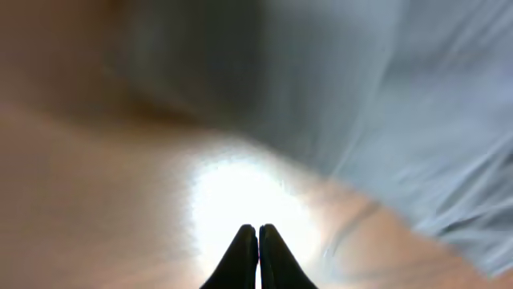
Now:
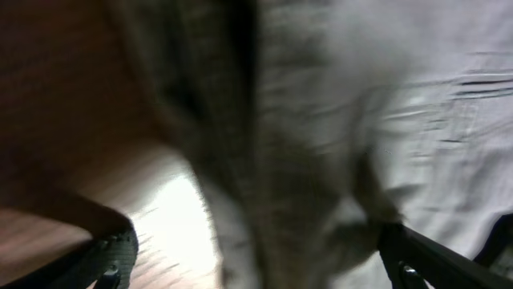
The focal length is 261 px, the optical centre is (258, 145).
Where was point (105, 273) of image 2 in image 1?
on the gripper
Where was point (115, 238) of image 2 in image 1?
on the gripper
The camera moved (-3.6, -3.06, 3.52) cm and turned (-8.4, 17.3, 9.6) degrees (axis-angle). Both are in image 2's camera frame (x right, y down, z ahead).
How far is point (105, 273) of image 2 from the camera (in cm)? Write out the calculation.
In image 1: it moves with the camera, so can't triangulate
Depth ≈ 8.1 cm
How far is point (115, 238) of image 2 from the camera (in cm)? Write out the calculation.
In image 1: it moves with the camera, so can't triangulate
Depth ≈ 8.5 cm
